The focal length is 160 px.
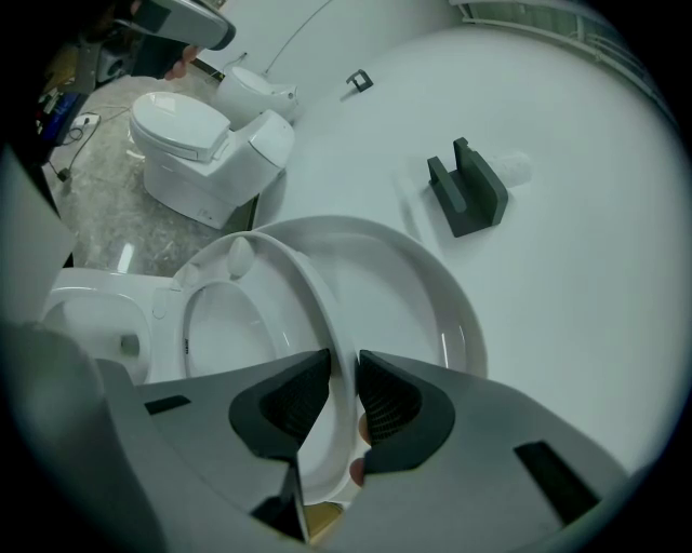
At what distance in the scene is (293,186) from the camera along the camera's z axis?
0.733 metres

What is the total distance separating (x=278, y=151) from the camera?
491 millimetres

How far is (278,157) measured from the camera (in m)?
0.498

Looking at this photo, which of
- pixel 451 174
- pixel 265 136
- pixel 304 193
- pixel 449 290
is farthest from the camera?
pixel 304 193

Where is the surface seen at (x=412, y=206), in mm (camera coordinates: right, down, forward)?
(158, -154, 354)

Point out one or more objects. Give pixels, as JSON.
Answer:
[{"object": "lifted toilet seat", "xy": [307, 284]}]

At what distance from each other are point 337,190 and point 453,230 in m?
0.393

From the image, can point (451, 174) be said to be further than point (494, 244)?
Yes

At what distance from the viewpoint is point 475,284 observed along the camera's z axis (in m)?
0.246

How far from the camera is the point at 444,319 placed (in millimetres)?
128

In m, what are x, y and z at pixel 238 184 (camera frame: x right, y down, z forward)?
(-0.418, -0.344, 0.523)

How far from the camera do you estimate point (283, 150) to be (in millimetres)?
508

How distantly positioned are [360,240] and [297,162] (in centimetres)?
92.2

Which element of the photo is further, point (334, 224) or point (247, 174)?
point (247, 174)

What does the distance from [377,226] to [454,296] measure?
90 millimetres

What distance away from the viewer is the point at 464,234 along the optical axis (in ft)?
0.886

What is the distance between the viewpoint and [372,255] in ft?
0.501

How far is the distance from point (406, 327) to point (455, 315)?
0.046m
